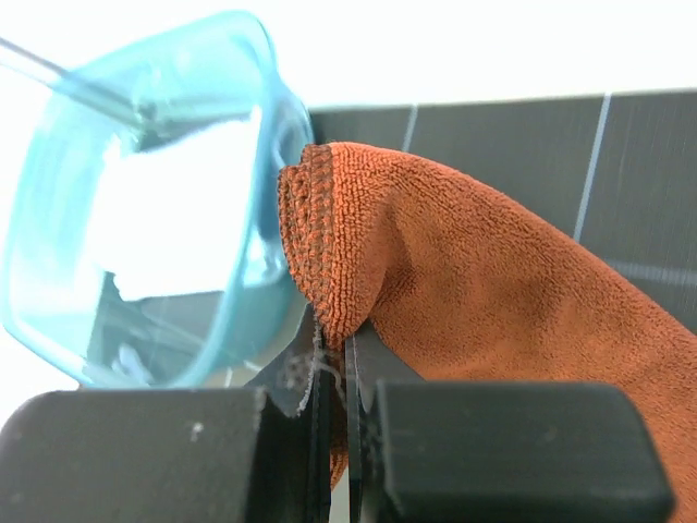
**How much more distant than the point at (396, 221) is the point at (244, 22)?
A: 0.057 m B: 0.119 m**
B

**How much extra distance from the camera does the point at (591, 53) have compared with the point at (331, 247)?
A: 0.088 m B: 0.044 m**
A

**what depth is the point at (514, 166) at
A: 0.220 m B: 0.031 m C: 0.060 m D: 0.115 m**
A

